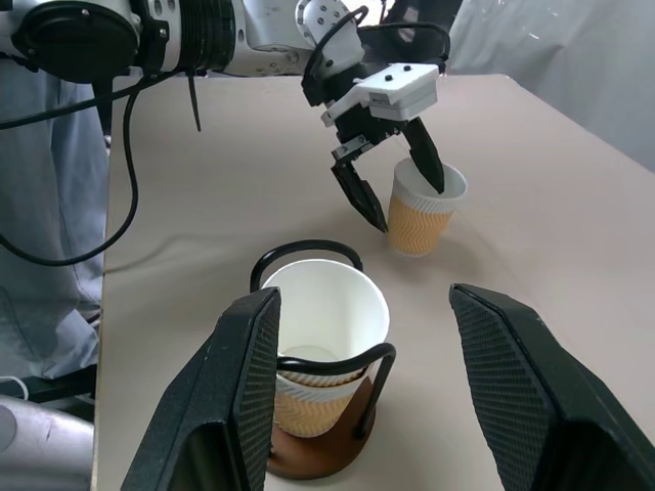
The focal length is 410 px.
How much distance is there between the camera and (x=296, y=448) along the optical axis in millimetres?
265

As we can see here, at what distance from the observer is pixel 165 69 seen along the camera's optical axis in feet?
0.987

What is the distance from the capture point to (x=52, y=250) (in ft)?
2.286

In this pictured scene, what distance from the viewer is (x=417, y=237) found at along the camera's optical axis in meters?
0.407

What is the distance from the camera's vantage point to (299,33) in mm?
318

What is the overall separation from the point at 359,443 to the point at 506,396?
226mm

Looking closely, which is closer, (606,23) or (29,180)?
(29,180)

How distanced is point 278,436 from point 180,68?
0.925 feet

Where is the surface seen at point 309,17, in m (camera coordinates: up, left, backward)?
(0.180, 0.010, -0.313)

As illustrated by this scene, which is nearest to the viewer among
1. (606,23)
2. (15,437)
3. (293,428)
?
(293,428)

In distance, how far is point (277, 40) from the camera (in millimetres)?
312

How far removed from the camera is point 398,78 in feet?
0.949

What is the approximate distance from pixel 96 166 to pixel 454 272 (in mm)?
680

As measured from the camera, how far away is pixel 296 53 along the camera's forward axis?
332 mm

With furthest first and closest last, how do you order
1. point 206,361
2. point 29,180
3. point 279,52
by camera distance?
point 29,180 > point 279,52 > point 206,361

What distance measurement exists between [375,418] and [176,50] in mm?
308

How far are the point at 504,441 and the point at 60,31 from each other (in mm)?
305

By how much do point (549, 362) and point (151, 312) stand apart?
328 millimetres

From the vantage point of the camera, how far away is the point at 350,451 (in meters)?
0.269

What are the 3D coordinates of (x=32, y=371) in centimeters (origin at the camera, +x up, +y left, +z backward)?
(-26.3, 61.1, -83.7)

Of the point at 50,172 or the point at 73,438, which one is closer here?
the point at 73,438

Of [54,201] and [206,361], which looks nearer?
[206,361]

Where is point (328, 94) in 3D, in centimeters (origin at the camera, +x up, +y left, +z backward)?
(13.1, -0.5, -34.4)
